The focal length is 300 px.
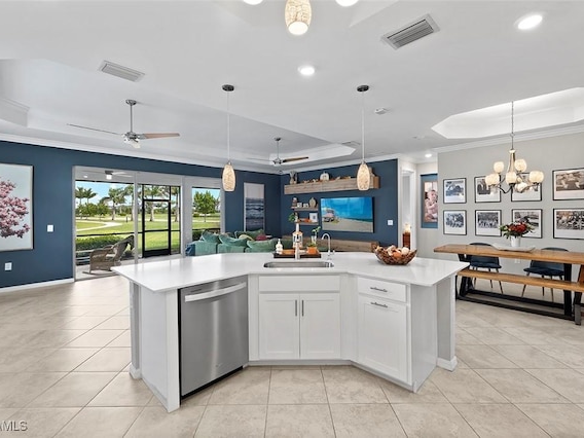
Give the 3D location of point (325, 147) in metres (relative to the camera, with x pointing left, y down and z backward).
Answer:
(-0.81, -1.74, -7.33)

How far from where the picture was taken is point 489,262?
4.97m

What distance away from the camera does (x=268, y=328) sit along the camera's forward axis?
2.65 meters

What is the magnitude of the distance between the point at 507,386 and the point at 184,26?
3.63 meters

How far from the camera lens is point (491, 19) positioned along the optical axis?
6.79ft

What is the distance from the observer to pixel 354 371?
8.58ft

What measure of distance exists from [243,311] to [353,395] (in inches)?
42.4

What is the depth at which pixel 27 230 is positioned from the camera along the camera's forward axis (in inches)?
205

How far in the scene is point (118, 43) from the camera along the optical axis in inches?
88.5

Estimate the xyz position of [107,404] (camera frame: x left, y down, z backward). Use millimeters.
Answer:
(1351, 1357, -2161)

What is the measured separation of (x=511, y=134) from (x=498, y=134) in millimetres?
203

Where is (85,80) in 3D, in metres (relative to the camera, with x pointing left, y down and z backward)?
(2.36, -1.58, -3.37)

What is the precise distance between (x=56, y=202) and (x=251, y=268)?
5.01 meters

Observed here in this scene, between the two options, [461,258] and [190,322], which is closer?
[190,322]

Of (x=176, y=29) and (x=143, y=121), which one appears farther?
(x=143, y=121)

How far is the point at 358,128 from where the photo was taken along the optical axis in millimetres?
4757

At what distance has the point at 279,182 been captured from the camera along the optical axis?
967 cm

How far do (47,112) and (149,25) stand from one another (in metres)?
3.71

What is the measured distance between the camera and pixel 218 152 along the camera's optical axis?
7.24m

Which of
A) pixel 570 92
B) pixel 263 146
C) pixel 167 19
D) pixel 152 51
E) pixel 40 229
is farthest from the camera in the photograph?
pixel 263 146

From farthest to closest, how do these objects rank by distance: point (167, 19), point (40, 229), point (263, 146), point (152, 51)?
1. point (263, 146)
2. point (40, 229)
3. point (152, 51)
4. point (167, 19)

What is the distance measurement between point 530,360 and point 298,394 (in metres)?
2.22

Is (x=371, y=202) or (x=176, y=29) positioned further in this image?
(x=371, y=202)
